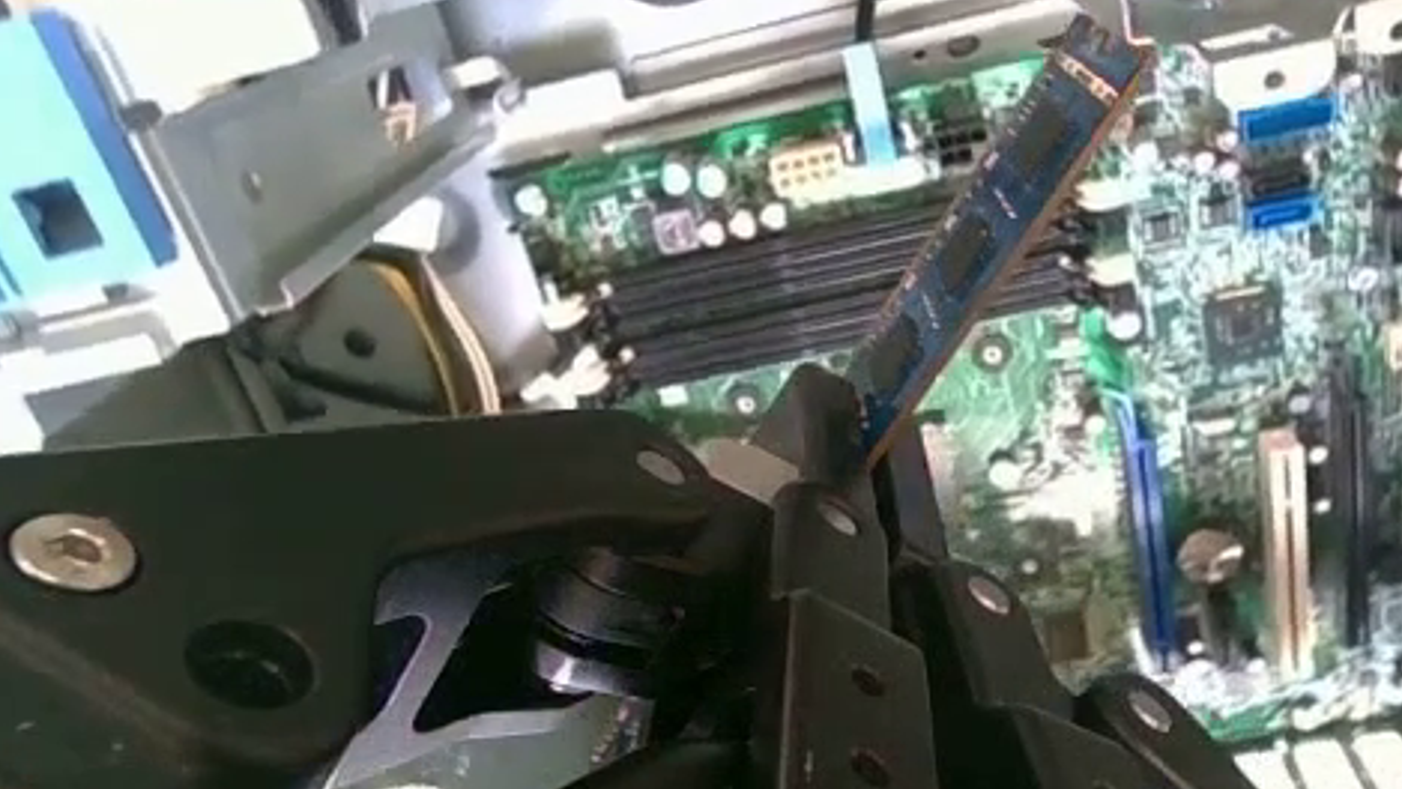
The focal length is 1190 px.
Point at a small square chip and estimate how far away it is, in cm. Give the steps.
Location: (1245, 315)
Opposite edges: (1242, 288), (1242, 363)
Size in pixels = 363 − 288 = 75 px
Actual size ≈ 2.2 cm
Depth = focal length × actual size ÷ size in pixels = 1190 × 2.2 ÷ 75 = 34.9 cm
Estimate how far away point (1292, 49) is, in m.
0.170
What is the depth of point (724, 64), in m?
0.325
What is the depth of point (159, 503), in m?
0.076
